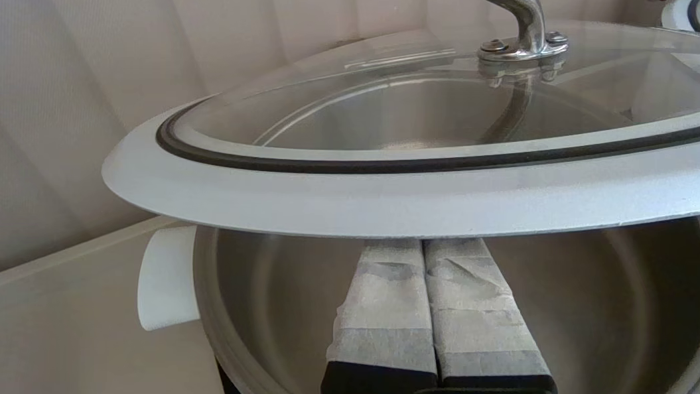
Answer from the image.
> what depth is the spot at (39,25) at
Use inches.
The depth is 13.6 inches.
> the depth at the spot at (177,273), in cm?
Estimated at 27.3 centimeters.
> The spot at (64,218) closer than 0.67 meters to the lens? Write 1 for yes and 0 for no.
1
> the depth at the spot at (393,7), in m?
It's about 0.437 meters away.
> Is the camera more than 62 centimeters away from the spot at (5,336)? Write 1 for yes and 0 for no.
0
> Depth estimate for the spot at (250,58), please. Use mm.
It's about 417 millimeters away.
